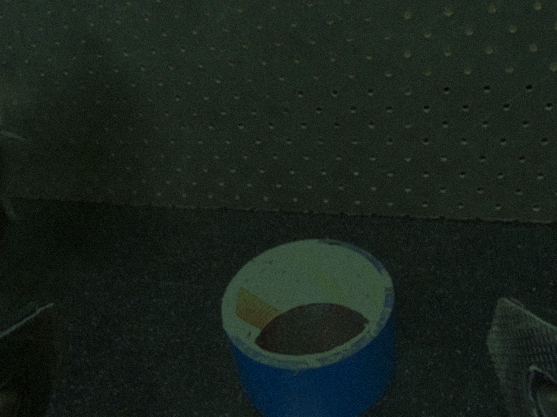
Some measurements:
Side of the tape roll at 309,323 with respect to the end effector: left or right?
right
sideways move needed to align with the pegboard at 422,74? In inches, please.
3.2 to the right
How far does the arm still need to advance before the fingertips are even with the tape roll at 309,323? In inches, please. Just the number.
4.6
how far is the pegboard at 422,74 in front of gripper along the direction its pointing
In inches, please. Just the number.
9.4
